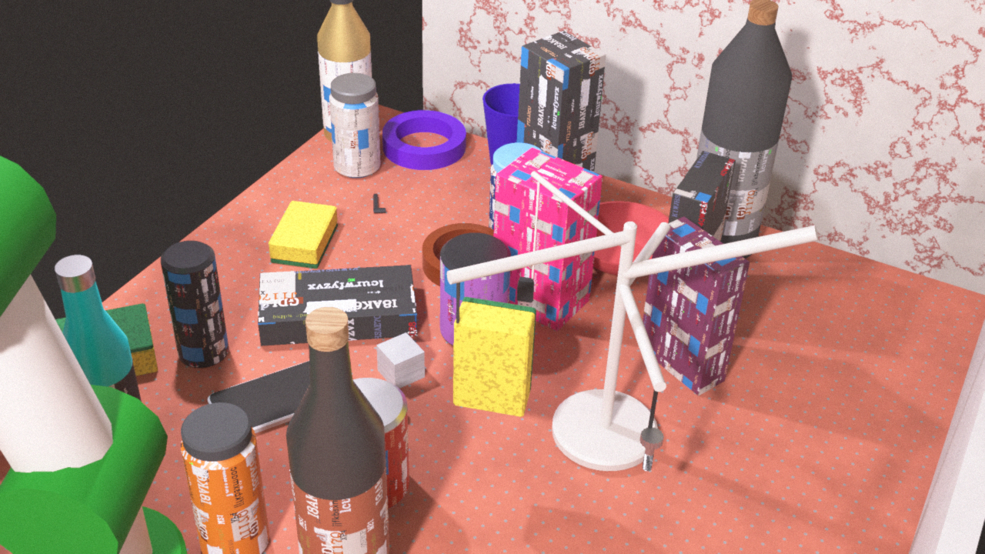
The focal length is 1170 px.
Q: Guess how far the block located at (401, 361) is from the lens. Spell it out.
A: one hundred twenty centimetres
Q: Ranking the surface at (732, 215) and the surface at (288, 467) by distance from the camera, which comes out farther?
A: the surface at (732, 215)
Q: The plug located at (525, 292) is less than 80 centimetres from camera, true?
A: no
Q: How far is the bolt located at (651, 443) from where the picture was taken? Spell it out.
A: ninety-six centimetres
